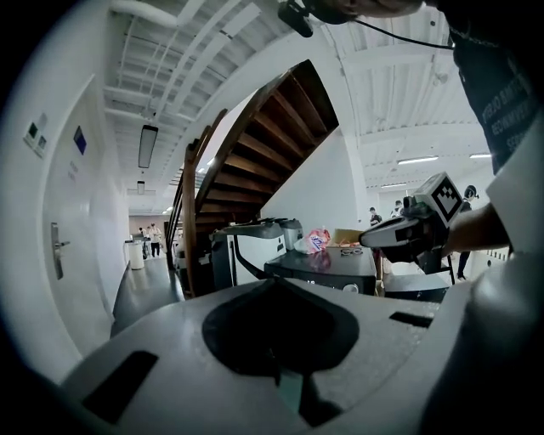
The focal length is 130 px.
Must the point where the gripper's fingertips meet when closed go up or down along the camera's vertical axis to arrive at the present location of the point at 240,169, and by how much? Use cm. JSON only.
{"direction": "up", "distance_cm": 65.9}

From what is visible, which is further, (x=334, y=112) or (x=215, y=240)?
(x=334, y=112)

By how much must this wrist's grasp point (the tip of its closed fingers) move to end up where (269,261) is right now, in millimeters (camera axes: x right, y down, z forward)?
(-29, 232, 695)

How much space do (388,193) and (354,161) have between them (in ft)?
11.889

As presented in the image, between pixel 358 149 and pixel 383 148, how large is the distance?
0.873 metres

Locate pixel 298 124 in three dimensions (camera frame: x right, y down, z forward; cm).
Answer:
(31.4, -114.1, 136.5)

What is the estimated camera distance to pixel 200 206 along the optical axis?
5.335ft

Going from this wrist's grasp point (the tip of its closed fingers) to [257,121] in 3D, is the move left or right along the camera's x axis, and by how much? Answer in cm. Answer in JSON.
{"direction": "left", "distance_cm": 16.6}

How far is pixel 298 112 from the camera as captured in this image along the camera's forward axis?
1.318 m

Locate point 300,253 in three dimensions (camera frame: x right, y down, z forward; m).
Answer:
(0.204, 0.273, 0.929)

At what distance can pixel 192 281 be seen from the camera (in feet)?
5.132

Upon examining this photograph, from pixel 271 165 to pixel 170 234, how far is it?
2.707 meters

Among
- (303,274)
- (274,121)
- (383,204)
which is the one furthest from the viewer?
(383,204)

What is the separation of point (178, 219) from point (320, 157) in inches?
107.56

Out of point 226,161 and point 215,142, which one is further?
point 215,142

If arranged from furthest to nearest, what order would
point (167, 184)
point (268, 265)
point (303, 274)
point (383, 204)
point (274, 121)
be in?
point (383, 204), point (167, 184), point (274, 121), point (268, 265), point (303, 274)

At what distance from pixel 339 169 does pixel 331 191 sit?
364mm

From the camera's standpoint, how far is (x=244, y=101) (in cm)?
111.6

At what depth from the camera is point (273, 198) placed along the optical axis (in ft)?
7.890

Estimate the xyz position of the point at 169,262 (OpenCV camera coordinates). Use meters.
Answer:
(-2.757, 1.223, 2.777)

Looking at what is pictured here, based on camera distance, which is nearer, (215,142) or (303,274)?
(303,274)

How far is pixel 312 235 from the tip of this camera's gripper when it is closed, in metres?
0.882

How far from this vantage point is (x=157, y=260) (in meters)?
3.532

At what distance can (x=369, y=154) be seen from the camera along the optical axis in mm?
2616

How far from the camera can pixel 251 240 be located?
102.8cm

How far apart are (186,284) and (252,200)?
5.890 ft

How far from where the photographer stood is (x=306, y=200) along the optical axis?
2069 mm
